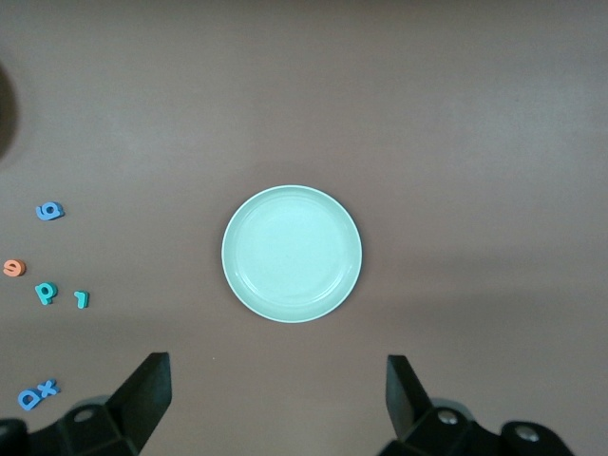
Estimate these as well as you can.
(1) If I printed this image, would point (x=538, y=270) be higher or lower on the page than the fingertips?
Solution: higher
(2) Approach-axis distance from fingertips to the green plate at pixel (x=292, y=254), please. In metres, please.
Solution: 0.378 m
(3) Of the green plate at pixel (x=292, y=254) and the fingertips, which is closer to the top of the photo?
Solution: the green plate at pixel (x=292, y=254)
